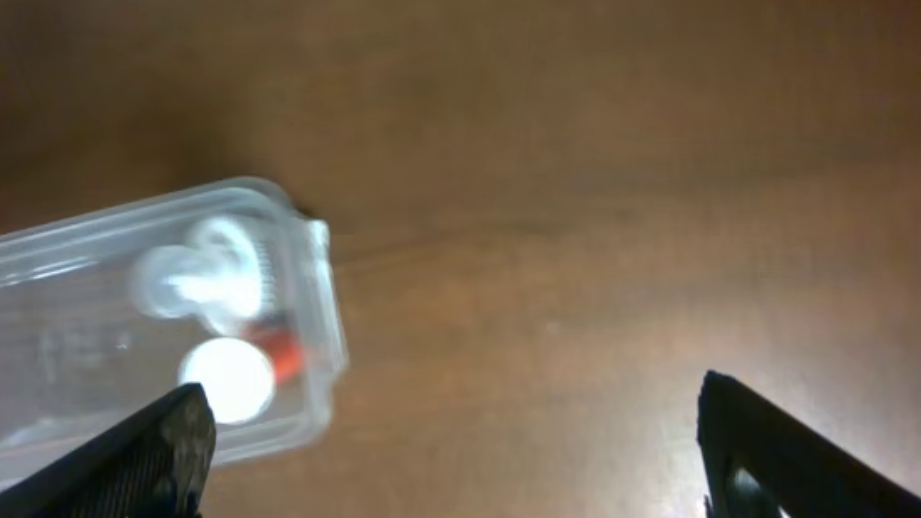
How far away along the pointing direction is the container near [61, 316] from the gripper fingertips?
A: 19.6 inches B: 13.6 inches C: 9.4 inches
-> C
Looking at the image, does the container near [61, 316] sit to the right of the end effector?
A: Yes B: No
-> B
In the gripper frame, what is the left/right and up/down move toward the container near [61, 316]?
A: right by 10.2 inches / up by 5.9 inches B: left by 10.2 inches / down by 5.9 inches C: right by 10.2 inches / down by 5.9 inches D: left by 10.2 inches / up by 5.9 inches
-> B
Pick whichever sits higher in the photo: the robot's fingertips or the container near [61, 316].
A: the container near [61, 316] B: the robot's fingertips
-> A
